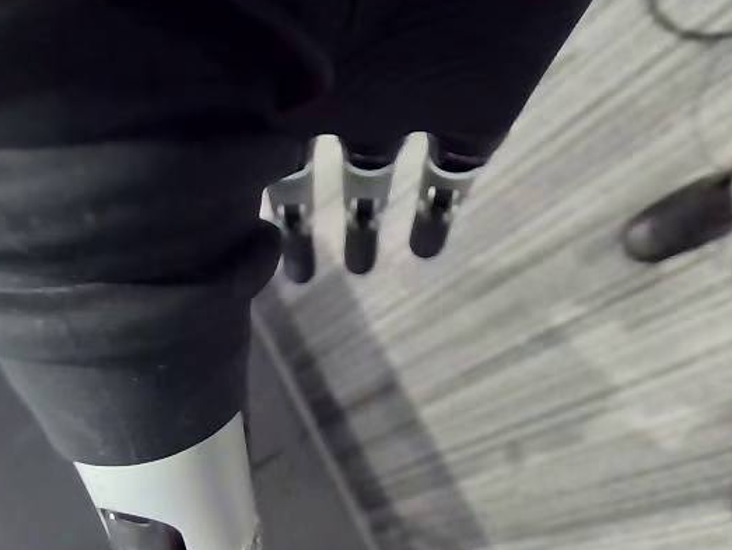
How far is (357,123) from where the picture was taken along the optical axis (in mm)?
93

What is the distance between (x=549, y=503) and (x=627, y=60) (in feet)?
1.865

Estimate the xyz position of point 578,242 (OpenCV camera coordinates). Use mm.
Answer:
(262, -39, 539)

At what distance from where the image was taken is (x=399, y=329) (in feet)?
2.190

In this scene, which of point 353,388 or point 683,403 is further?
point 353,388

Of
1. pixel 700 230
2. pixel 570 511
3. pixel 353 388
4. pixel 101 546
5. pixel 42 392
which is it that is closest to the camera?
pixel 42 392

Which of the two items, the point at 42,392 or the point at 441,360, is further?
the point at 441,360

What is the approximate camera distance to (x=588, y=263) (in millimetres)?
536

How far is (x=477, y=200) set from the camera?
58.7 cm

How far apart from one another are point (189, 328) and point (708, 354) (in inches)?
23.86

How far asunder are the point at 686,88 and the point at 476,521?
24.76 inches

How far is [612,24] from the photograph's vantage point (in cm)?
50.0

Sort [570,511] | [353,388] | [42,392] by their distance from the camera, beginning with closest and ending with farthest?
[42,392] < [570,511] < [353,388]

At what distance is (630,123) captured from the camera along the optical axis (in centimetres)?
50.1

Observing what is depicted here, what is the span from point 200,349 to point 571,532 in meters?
0.701

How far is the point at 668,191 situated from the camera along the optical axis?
491mm

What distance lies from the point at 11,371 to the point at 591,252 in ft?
1.897

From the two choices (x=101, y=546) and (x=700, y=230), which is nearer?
(x=101, y=546)

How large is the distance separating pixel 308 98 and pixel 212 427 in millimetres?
57

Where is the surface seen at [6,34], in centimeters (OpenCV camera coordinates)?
(-3.2, -2.2, 3.8)

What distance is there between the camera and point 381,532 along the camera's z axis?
0.736m

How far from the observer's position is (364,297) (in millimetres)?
690

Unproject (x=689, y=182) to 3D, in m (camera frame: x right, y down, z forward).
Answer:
(0.349, -0.099, 0.480)
